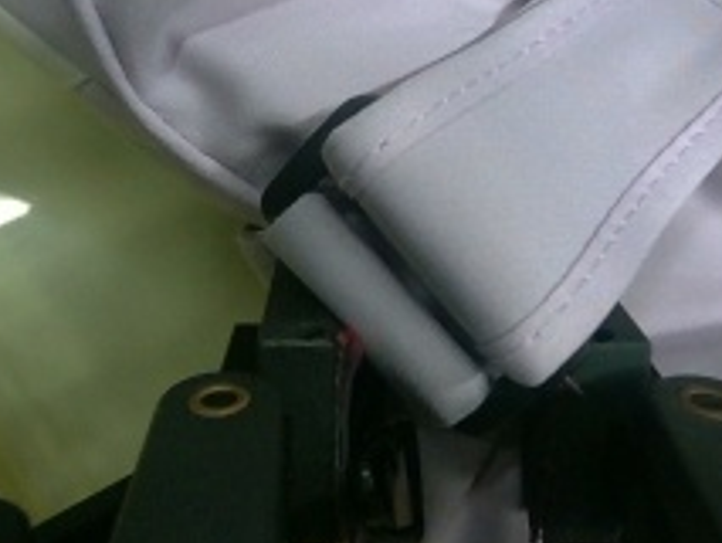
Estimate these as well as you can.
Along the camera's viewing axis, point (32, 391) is 0.15 m out.
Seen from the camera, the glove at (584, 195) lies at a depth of 0.08 m.
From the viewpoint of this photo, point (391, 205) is 0.07 m away.
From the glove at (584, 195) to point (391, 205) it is 0.02 m.
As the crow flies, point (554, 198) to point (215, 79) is 0.04 m.
